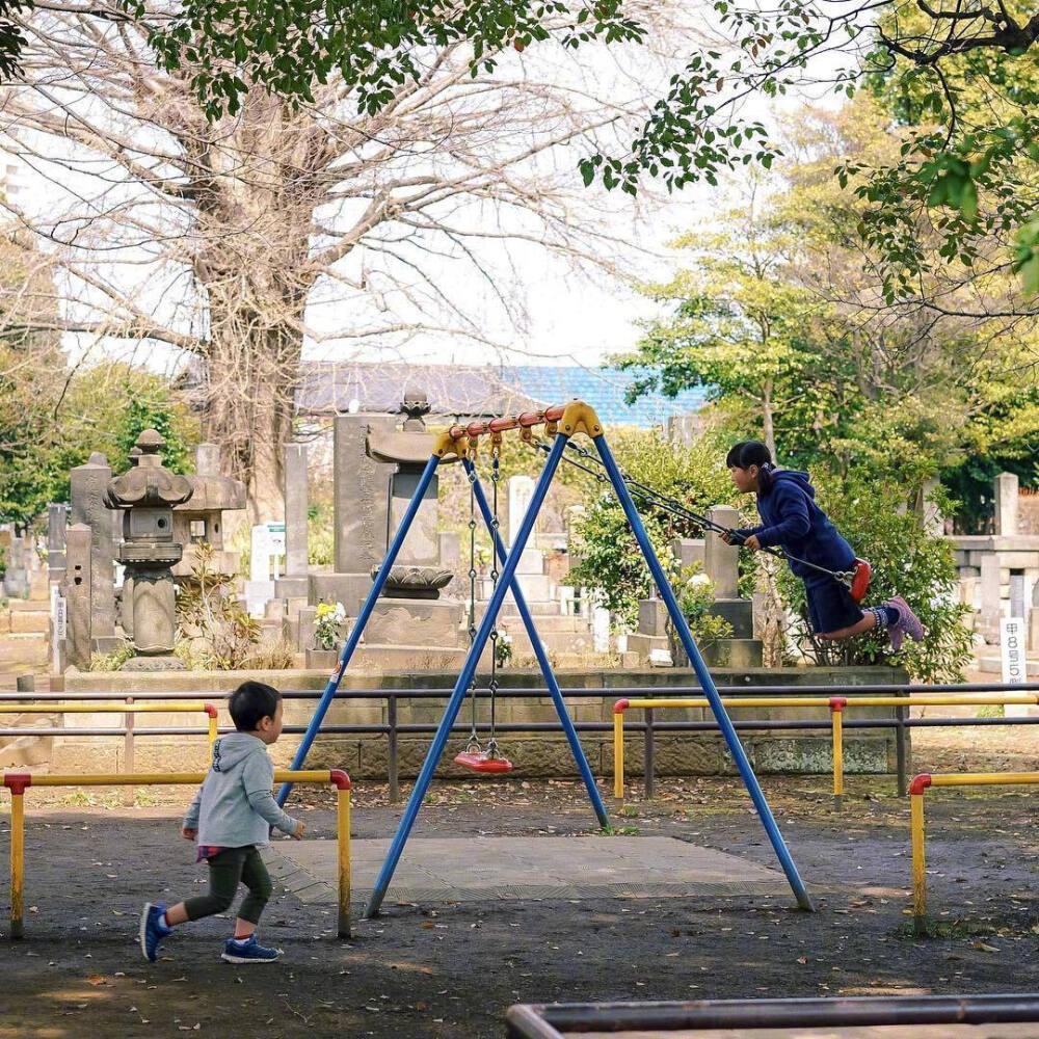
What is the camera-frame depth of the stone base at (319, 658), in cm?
1509.4
